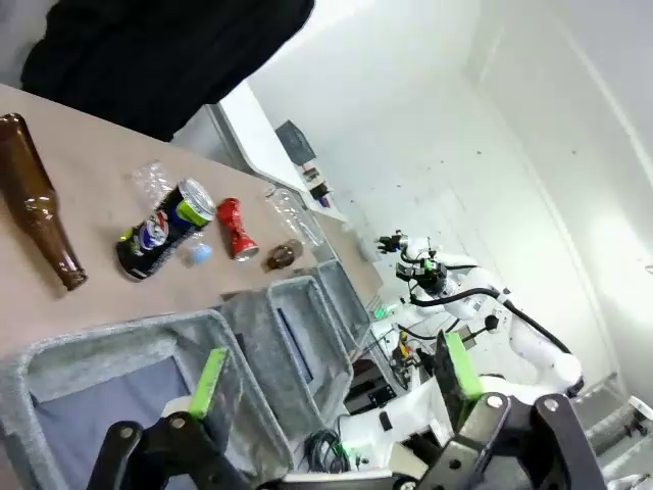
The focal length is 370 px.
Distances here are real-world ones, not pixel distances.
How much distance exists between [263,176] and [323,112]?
2057 mm

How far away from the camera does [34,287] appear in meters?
0.270

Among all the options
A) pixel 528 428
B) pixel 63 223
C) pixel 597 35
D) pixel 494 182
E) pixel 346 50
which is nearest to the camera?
pixel 528 428

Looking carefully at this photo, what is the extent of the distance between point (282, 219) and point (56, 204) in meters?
0.817

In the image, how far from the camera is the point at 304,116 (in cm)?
300.2

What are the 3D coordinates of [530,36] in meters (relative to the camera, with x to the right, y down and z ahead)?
(1.570, -1.653, 2.211)

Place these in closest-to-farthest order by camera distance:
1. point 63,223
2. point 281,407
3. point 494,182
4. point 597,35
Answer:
point 63,223 → point 281,407 → point 597,35 → point 494,182

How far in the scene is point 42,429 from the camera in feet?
0.668

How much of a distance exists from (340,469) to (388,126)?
3.335m

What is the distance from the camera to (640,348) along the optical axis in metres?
2.487

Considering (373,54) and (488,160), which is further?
(488,160)

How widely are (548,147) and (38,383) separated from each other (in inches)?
142.40

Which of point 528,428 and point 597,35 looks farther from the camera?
point 597,35

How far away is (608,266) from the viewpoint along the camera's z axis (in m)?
2.675

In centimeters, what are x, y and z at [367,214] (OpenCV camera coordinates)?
(41.0, -35.4, 365.6)

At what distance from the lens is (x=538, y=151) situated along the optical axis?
305.4 cm

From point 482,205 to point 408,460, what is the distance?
2863mm

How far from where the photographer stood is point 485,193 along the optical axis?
3403mm

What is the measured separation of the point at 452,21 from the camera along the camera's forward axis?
247.5 centimetres

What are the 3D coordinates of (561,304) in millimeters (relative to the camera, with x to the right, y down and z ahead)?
(2406, 554, 3236)

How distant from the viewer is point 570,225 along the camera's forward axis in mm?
3076

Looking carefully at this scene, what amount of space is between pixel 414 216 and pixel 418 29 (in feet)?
5.847
